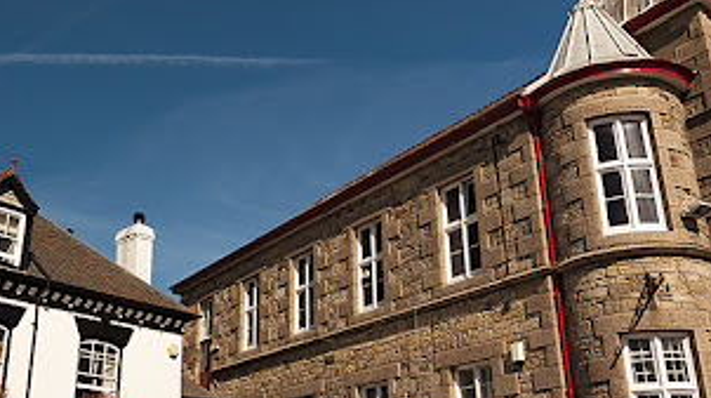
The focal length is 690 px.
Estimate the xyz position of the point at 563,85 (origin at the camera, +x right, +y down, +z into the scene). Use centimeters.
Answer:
(449, -240, 1635)

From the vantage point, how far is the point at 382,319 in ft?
60.6

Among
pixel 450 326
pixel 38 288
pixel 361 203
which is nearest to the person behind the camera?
pixel 38 288

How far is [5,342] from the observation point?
1303 centimetres

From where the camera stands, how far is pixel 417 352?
17408 millimetres

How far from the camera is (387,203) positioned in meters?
19.9

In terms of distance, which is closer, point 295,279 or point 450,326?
point 450,326

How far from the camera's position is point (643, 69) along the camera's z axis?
15975mm

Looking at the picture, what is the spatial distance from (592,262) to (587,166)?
219 centimetres

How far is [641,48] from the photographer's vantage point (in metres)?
17.9

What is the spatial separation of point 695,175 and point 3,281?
14858 mm

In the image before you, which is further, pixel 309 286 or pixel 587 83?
pixel 309 286

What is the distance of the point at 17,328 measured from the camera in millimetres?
13257

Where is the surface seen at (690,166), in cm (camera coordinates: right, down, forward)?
(708, -60, 1602)

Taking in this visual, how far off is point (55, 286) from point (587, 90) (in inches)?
485

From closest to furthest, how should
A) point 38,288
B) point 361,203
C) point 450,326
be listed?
point 38,288 < point 450,326 < point 361,203

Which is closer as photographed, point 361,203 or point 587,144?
point 587,144

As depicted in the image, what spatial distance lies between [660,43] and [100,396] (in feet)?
51.1

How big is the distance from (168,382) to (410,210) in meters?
7.95

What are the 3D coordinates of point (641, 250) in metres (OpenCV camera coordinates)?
(5.51, 1.10, 14.31)

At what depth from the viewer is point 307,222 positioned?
873 inches

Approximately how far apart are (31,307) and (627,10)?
17646 mm

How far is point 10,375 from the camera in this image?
12.8 metres
